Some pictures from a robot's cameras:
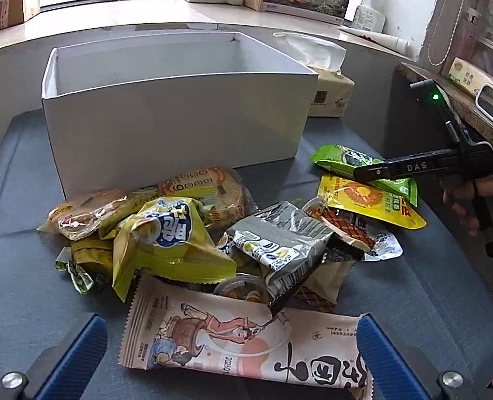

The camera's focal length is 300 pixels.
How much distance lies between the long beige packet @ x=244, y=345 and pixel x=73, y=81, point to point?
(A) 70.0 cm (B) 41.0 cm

B

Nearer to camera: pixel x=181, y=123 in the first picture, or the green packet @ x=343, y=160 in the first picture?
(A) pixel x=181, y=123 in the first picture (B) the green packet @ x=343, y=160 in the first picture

A

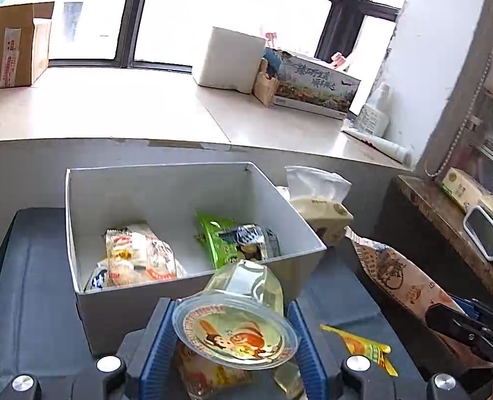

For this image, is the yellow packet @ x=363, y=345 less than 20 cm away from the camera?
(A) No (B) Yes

A

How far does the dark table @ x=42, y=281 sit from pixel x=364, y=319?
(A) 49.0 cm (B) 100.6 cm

A

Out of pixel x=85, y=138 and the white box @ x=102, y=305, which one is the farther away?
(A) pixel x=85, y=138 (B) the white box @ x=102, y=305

A

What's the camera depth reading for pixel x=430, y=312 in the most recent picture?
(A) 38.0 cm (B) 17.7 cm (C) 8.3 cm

B

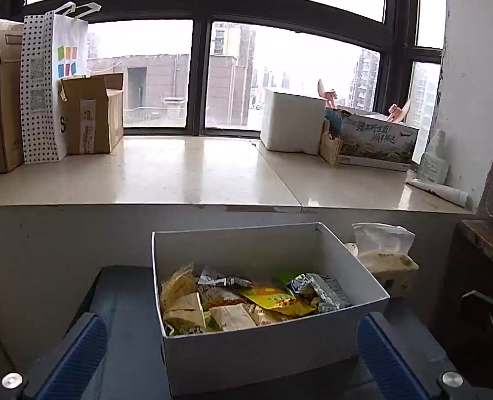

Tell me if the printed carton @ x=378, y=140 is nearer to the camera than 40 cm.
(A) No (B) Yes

A

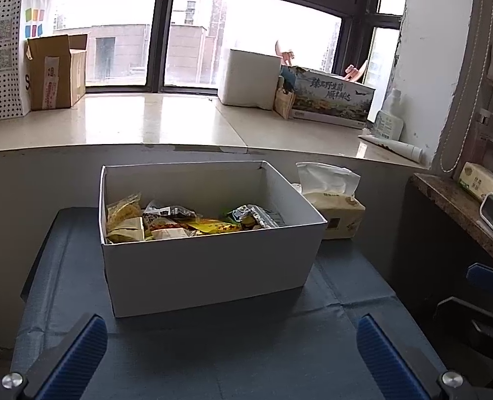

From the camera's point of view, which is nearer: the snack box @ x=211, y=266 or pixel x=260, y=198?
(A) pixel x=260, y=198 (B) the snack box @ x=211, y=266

B

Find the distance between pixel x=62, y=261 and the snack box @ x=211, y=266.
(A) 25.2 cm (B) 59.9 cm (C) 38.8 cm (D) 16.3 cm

A

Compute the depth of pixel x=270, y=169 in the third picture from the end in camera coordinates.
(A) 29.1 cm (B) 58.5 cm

B

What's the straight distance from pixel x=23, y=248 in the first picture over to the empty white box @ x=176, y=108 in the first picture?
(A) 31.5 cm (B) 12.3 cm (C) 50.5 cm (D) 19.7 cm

D

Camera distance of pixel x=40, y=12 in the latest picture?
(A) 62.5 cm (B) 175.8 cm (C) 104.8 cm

A

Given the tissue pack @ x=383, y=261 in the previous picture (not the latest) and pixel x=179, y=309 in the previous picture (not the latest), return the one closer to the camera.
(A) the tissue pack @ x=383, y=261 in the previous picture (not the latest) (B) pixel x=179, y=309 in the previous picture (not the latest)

B

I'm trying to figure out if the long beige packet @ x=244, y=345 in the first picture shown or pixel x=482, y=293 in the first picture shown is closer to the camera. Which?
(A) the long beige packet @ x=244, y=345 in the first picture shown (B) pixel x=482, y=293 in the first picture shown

A

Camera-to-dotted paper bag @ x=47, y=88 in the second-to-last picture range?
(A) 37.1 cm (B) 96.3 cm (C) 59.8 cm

C

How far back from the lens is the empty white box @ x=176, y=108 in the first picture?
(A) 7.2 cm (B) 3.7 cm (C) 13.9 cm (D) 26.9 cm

D

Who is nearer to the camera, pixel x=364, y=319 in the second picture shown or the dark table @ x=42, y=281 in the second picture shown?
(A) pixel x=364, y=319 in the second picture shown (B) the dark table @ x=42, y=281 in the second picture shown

B

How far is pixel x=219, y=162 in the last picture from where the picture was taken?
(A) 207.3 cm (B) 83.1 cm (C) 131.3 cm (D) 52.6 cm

D

